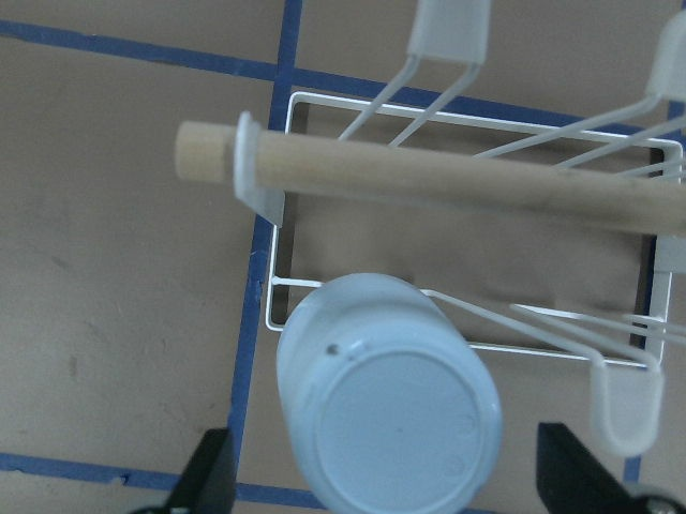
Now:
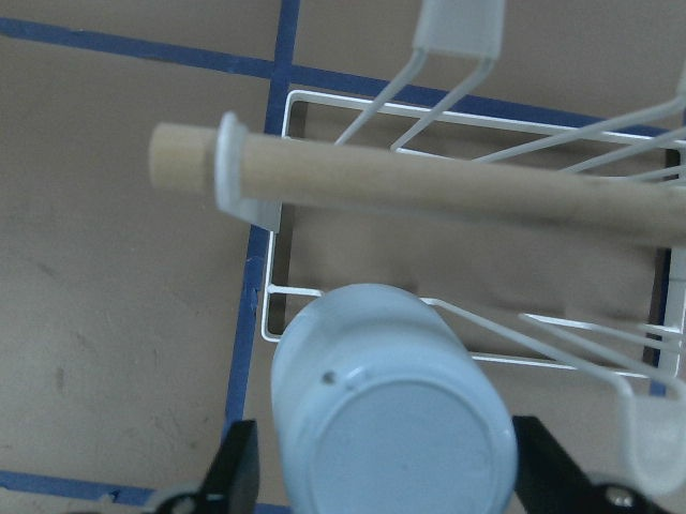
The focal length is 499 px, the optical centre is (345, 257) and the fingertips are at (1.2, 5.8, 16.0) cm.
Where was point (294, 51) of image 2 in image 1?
[296, 55]
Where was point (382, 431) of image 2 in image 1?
[380, 397]
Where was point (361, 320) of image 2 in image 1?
[361, 302]
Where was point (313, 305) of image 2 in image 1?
[315, 293]
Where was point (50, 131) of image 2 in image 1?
[64, 130]
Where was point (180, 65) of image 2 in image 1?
[188, 68]
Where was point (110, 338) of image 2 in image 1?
[121, 328]
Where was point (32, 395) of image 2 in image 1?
[47, 383]
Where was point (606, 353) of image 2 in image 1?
[593, 338]
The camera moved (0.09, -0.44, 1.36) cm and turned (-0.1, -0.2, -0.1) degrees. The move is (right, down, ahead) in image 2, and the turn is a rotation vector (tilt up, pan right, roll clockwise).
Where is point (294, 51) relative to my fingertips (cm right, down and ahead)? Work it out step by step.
In image 1: (296, 55)
Lens distortion: small
Corrected for the turn = (296, 55) rotated by (0.1, 0.2, 0.1) degrees = (298, 54)
Parallax in x = 298 − 294 = 4 px, too small to triangulate
Depth by eye ≈ 26.9 cm
Right of the camera = (x − centre x) × depth ÷ focal length = (294 − 345) × 26.9 ÷ 499 = -2.7 cm
Down from the camera = (y − centre y) × depth ÷ focal length = (51 − 257) × 26.9 ÷ 499 = -11.1 cm
From the fingertips = (right, down, depth) − fingertips = (-2.7, -11.1, 26.9) − (1.2, 5.8, 16.0) = (-3.9, -16.9, 10.9) cm
Between the fingers? no
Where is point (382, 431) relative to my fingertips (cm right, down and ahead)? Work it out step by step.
In image 1: (380, 397)
Lens distortion: small
Corrected for the turn = (380, 397) rotated by (0.1, 0.2, 0.1) degrees = (381, 396)
Parallax in y = 396 − 431 = -35 px
Pixels from centre = 396 − 257 = 139 px
Depth = (focal length × move down − pixels from centre × move ahead) ÷ parallax = (499 × (-0.44) − 139 × 1.36) ÷ (-35) = (-219.56 − 189.04) ÷ (-35) = -408.6 ÷ (-35) = 11.7 cm
Right of the camera = (x − centre x) × depth ÷ focal length = (382 − 345) × 11.7 ÷ 499 = 0.9 cm
Down from the camera = (y − centre y) × depth ÷ focal length = (431 − 257) × 11.7 ÷ 499 = 4.1 cm
From the fingertips = (right, down, depth) − fingertips = (0.9, 4.1, 11.7) − (1.2, 5.8, 16.0) = (-0.3, -1.7, -4.3) cm
Between the fingers? no
